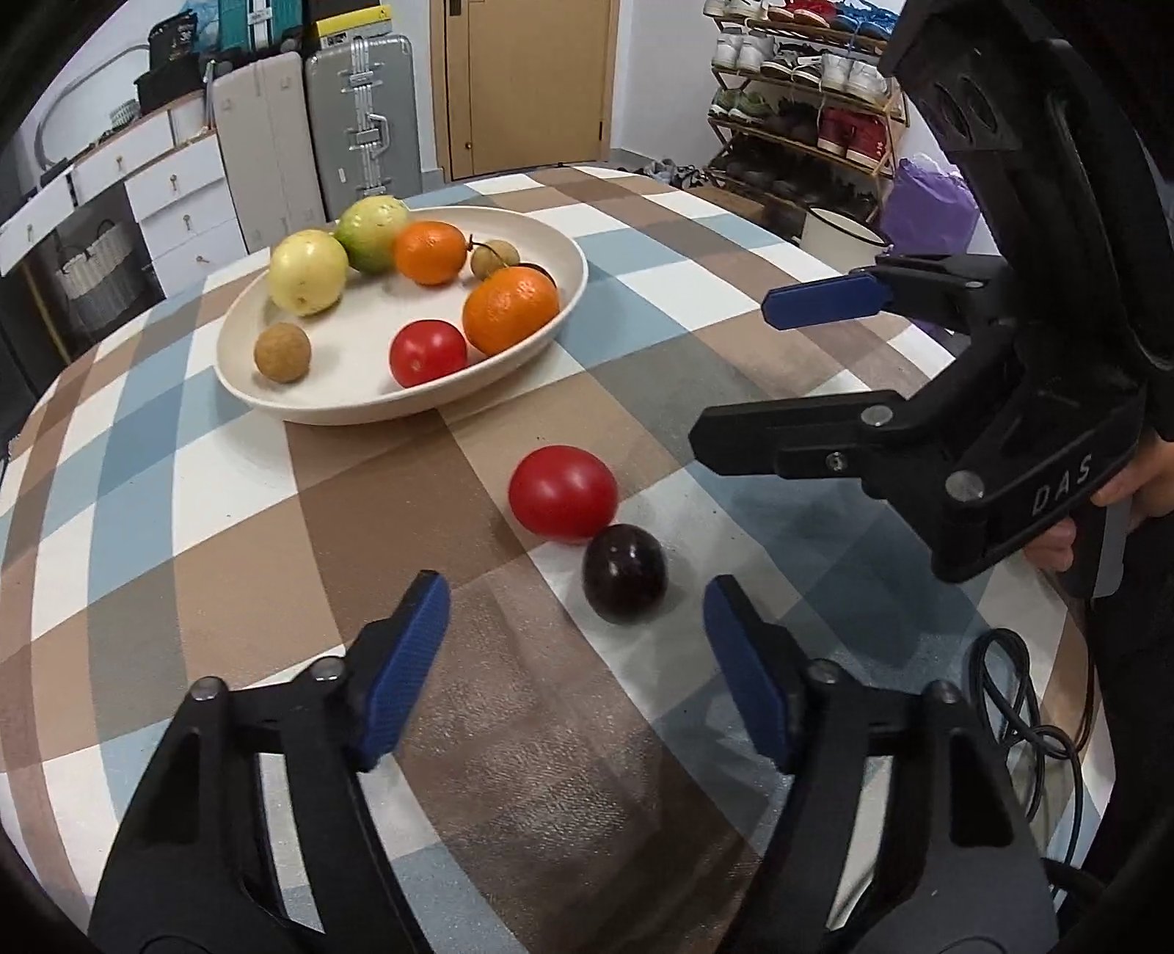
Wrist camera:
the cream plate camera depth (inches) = 11.1
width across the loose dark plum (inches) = 1.2
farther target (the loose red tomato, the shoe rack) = shoe rack
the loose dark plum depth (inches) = 5.6
